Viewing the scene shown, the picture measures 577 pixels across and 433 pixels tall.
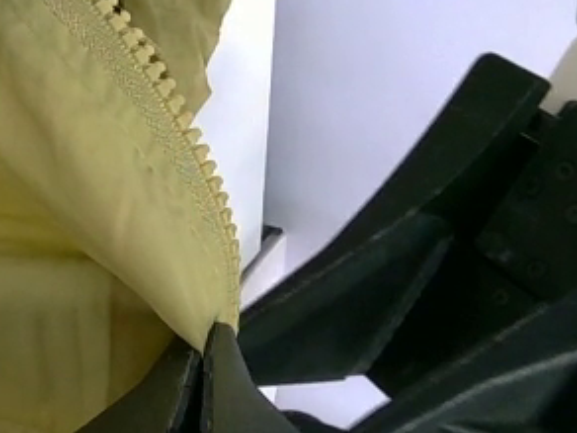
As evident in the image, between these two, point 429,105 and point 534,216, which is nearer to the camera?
point 534,216

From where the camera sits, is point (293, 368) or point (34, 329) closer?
point (34, 329)

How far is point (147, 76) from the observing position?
0.128 m

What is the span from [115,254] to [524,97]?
0.380ft

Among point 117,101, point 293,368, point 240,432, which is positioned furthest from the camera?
point 293,368

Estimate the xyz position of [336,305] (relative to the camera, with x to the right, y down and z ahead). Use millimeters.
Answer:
(12, 22, 188)

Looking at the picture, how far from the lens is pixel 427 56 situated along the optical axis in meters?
0.688

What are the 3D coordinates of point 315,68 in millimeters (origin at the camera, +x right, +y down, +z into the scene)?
(24, -137, 725)

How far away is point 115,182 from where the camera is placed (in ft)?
0.429

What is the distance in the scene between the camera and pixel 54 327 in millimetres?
152

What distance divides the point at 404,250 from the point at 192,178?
7.9 centimetres

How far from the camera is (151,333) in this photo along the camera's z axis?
15.1 centimetres

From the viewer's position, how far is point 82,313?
151 mm

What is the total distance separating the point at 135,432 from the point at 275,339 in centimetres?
9.1

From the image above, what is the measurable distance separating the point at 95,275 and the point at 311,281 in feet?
0.175

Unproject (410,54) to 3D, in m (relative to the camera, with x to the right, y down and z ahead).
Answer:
(0.106, -0.142, 0.692)

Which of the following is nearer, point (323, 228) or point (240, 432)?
point (240, 432)

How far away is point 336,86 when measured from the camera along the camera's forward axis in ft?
2.384

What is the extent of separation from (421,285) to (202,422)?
12.7cm

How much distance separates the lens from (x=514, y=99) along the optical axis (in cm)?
19.9

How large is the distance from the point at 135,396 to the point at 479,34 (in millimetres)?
617

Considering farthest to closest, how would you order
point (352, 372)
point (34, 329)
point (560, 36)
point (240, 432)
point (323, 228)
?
1. point (323, 228)
2. point (560, 36)
3. point (352, 372)
4. point (34, 329)
5. point (240, 432)

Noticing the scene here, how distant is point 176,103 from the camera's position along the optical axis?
132mm
